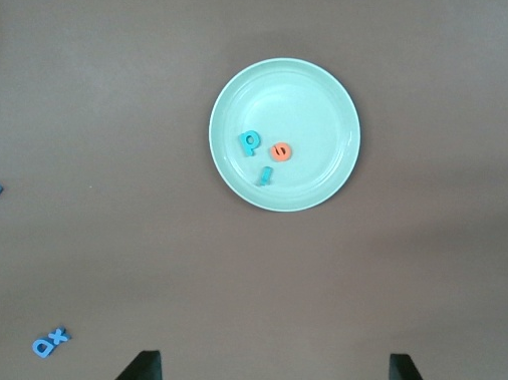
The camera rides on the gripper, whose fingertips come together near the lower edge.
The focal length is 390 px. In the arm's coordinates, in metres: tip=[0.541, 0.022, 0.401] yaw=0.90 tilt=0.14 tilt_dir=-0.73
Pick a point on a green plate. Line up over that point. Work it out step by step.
Green plate: at (322, 90)
Going straight down, the gripper lands at: (296, 190)
Error right in the picture ≈ 0.036 m
Error up in the picture ≈ 0.135 m
Picture right, in the arm's axes = (cos(yaw), sin(yaw)) = (cos(0.90), sin(0.90)) = (0.622, 0.783)
Picture up, in the arm's axes = (-sin(yaw), cos(yaw)) = (-0.783, 0.622)
Move = error right · picture right + error up · picture up = 0.036 · (0.622, 0.783) + 0.135 · (-0.783, 0.622) = (-0.083, 0.112) m
Goal = tip + move = (0.541, 0.022) + (-0.083, 0.112) = (0.458, 0.134) m
Distance to move = √((-0.083)² + 0.112²) = 0.139 m
Lined up before moving (within 0.02 m)? 0.139 ≥ 0.02, so no
